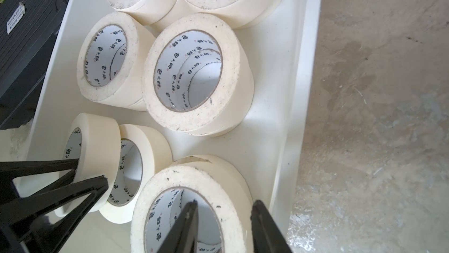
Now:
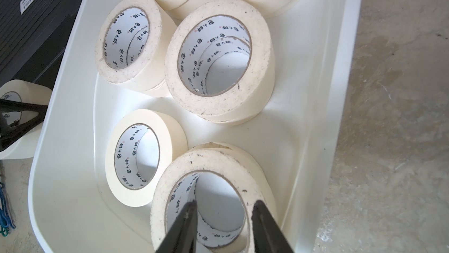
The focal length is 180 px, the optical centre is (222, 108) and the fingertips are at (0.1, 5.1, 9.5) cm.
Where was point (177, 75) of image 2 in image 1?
[153, 91]
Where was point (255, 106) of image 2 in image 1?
[232, 118]
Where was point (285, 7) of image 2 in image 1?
[260, 17]
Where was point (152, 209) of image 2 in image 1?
[131, 227]
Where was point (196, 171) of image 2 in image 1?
[173, 187]
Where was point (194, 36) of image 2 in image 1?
[169, 51]
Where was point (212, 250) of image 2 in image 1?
out of view
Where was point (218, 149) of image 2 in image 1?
[196, 163]
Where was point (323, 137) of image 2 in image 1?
[287, 151]
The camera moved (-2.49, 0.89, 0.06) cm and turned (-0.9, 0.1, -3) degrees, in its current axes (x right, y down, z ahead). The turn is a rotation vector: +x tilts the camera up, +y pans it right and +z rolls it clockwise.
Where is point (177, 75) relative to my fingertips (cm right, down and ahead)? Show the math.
In image 1: (153, 91)
Lens distortion: small
Corrected for the turn = (153, 91) rotated by (0.9, -0.1, 3) degrees = (154, 85)
Shift in x = 154 - 177 = -23 px
Pixels from centre = 154 - 222 = -68 px
Depth = (focal length · move right - pixels from centre · move ahead) / shift = (180 · (-2.49) - (-68) · 0.06) / (-23) = (-448.2 - (-4.08)) / (-23) = -444.12 / (-23) = 19.3 cm
Right of the camera ≈ -4.8 cm
Down from the camera ≈ -3.3 cm
Offset = (right, down, depth) - fingertips = (-4.8, -3.3, 19.3) - (0.1, 5.1, 9.5) = (-4.9, -8.4, 9.8) cm
If I closed now, would that point be between the fingertips? no
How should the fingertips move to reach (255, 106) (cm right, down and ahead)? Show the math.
In image 1: (232, 118)
Lens distortion: small
Corrected for the turn = (232, 118) rotated by (0.9, -0.1, 3) degrees = (231, 116)
Shift in x = 231 - 255 = -24 px
Pixels from centre = 231 - 222 = 9 px
Depth = (focal length · move right - pixels from centre · move ahead) / shift = (180 · (-2.49) - 9 · 0.06) / (-24) = (-448.2 - 0.54) / (-24) = -448.74 / (-24) = 18.7 cm
Right of the camera = (x - centre x) · depth / focal length = (255 - 222) · 18.7 / 180 = 3.4 cm
Down from the camera = (y - centre y) · depth / focal length = (106 - 108) · 18.7 / 180 = -0.2 cm
Offset = (right, down, depth) - fingertips = (3.4, -0.2, 18.7) - (0.1, 5.1, 9.5) = (3.3, -5.3, 9.2) cm
If I closed now, would that point be between the fingertips? no
